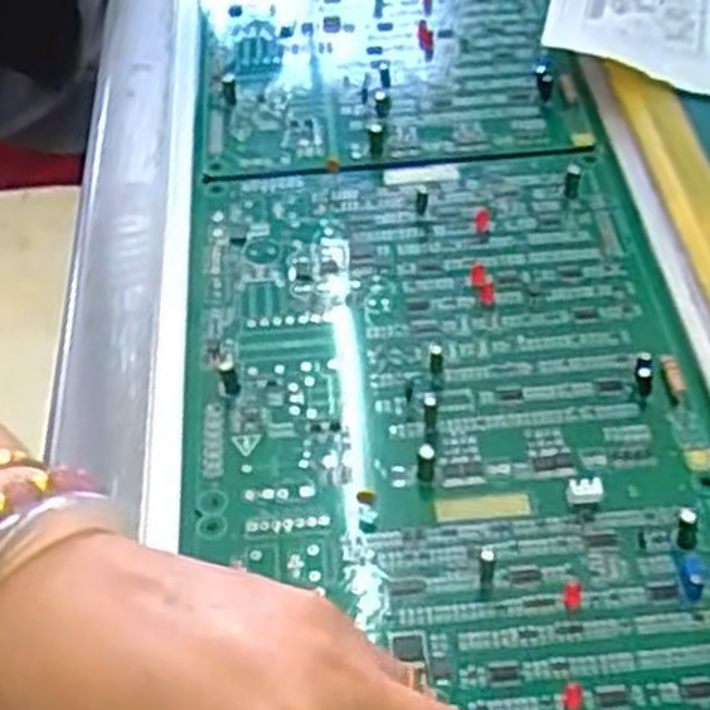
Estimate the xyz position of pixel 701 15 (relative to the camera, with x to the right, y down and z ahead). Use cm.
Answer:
(17.2, -16.8, 52.2)

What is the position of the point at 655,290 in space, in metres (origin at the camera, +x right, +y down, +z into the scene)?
(0.118, -0.025, 0.412)

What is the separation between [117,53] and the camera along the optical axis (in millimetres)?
531

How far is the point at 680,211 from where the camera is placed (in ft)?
1.419

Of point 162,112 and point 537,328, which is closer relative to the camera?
point 537,328

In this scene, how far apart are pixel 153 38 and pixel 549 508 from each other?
32.7 centimetres

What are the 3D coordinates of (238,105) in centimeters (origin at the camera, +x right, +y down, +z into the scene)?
(-5.6, -12.0, 50.8)

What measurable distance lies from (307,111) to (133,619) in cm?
32.4

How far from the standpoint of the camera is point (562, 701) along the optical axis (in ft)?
1.001

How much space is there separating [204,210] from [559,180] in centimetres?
15.6

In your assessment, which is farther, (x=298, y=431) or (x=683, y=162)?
(x=683, y=162)

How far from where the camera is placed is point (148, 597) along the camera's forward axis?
242mm

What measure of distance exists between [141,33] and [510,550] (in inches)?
13.49

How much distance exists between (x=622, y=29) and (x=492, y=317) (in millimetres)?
197

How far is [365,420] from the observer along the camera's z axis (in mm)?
381

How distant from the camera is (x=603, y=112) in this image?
48.0cm

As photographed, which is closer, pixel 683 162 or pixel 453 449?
pixel 453 449

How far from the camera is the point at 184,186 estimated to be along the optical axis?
0.467 m

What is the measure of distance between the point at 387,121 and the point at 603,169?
0.341 feet

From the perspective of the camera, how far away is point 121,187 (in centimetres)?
46.0

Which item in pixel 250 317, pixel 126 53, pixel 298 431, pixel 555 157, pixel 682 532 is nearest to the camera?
pixel 682 532

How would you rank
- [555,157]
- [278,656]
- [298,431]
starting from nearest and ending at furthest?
[278,656]
[298,431]
[555,157]

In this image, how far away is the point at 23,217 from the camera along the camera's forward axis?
780 millimetres
